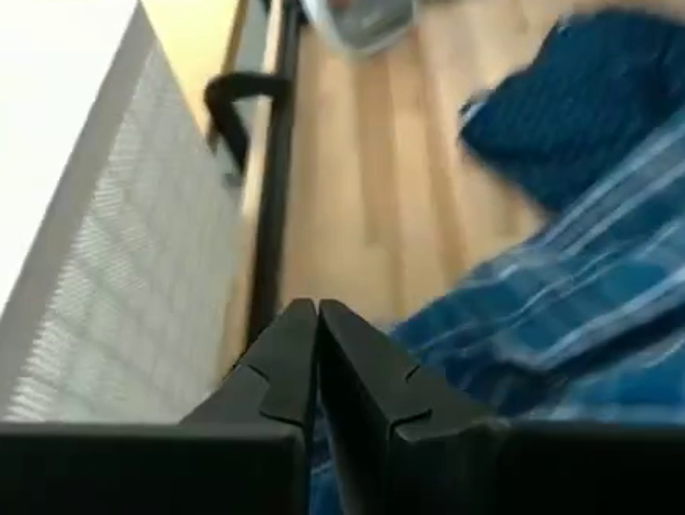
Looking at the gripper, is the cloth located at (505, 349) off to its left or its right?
right
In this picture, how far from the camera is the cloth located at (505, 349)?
around 270 mm
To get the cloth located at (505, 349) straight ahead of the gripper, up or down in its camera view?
down
